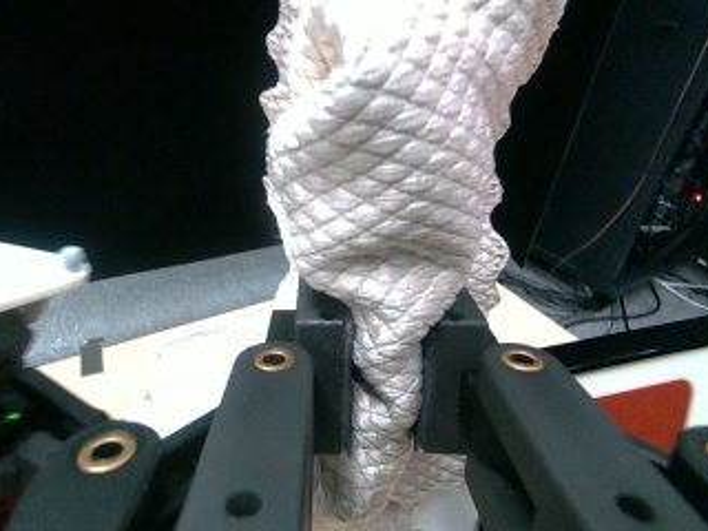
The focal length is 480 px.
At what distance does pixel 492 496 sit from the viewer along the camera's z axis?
0.229 ft

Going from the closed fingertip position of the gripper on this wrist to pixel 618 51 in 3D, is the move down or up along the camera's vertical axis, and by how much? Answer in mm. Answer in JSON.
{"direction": "up", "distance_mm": 561}

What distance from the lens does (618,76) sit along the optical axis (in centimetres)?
130.8

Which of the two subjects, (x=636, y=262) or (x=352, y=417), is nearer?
(x=352, y=417)

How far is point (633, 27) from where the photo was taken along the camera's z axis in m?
1.251

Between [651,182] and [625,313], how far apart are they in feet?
1.559

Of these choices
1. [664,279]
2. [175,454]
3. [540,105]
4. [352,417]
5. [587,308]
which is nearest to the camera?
[175,454]

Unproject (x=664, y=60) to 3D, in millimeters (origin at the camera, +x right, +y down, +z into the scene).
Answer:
(771, -511, 1243)

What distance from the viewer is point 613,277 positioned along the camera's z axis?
1549 millimetres

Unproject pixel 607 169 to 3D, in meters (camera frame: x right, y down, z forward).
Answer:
(0.720, -0.275, 1.418)

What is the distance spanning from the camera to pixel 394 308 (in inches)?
2.97

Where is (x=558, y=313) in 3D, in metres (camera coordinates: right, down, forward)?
(0.650, 0.152, 1.580)

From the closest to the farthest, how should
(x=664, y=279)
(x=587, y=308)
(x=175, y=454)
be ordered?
(x=175, y=454) → (x=587, y=308) → (x=664, y=279)

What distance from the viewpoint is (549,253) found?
1605 mm

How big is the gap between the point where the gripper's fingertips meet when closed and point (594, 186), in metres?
1.534

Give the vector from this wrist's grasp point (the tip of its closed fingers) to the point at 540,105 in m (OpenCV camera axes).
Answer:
(0.537, -0.472, 1.314)

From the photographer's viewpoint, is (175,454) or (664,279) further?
(664,279)

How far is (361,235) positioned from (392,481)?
47 mm

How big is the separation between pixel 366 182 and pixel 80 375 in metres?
0.503

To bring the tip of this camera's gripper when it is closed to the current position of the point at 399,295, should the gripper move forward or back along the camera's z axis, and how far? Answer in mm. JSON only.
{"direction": "back", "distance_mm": 38}

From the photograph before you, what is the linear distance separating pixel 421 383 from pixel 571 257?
5.404 feet

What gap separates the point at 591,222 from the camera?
1502 mm

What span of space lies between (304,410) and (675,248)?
6.766 ft

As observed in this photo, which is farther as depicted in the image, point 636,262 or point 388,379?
point 636,262

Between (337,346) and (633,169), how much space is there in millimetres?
1545

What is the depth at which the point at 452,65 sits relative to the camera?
63mm

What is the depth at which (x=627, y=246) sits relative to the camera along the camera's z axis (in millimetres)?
1490
